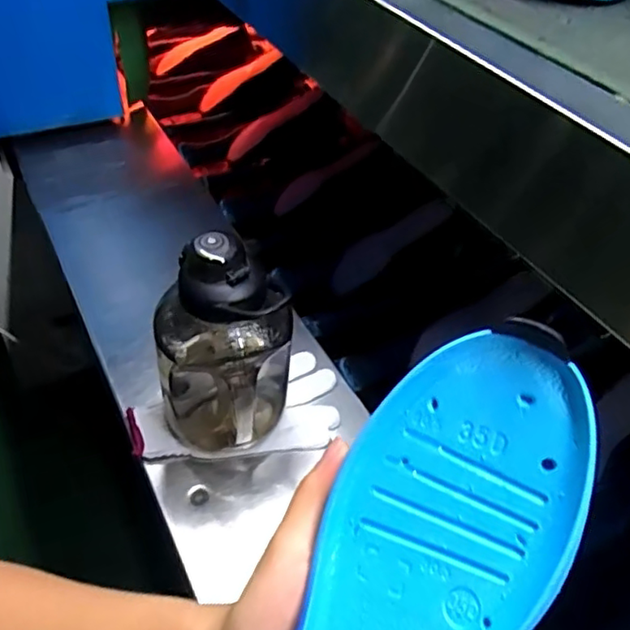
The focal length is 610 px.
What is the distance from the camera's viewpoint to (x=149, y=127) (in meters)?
1.144

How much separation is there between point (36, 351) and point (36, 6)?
2.287ft

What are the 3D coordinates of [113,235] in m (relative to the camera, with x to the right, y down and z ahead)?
(-0.298, -0.118, 0.896)

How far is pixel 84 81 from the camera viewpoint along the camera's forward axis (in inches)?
44.24

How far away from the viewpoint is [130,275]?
87.5 centimetres

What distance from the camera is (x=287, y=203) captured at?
0.995 meters

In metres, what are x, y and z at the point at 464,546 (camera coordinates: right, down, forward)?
(0.060, 0.092, 0.247)

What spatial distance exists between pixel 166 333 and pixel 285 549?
1.123ft

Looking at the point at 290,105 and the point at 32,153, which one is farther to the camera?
the point at 290,105

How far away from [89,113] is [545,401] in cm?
119.3

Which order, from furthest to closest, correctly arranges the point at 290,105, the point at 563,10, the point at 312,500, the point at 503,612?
1. the point at 290,105
2. the point at 563,10
3. the point at 312,500
4. the point at 503,612

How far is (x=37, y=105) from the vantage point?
1.167m

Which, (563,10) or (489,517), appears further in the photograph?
(563,10)

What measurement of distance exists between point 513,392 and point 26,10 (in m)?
1.021

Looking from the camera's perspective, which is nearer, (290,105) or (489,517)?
(489,517)

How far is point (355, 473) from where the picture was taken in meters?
0.260

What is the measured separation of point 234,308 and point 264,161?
2.359 feet

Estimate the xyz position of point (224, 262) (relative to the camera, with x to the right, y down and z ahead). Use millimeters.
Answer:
(-76, -44, 507)

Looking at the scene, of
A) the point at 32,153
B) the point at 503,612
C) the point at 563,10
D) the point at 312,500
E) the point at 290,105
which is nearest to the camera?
the point at 503,612

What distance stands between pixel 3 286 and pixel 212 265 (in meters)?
0.854

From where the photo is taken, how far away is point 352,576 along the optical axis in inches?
9.98

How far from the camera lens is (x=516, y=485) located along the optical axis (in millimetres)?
243

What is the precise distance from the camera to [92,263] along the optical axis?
0.869 metres
